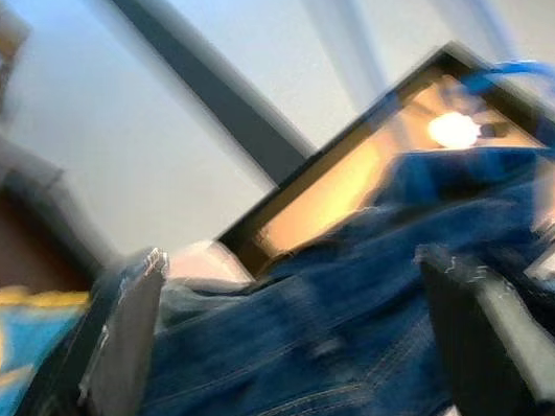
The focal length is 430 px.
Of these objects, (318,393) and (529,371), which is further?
(318,393)

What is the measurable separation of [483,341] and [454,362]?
0.045 feet

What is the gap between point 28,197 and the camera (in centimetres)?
52.1

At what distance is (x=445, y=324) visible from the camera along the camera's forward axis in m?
0.10

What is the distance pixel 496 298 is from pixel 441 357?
0.02 m

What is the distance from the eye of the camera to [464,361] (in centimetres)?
8.6

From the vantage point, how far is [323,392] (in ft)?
0.74

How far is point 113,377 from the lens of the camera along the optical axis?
0.08 m

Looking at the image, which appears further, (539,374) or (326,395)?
(326,395)

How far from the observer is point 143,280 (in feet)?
0.32

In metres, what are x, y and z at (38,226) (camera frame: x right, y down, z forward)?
(-0.282, 0.022, 0.497)

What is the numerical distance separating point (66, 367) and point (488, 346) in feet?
0.24

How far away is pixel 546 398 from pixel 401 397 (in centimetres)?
17.6

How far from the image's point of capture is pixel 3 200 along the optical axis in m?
0.49

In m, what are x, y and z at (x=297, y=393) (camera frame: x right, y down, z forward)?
(0.011, 0.100, 0.226)

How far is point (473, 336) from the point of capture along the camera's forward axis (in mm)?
82

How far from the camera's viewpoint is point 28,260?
1.450 feet

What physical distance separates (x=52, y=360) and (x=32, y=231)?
480mm

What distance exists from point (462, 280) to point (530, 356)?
0.02 metres

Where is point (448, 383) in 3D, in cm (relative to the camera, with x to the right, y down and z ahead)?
(3.7, 3.8, 9.2)
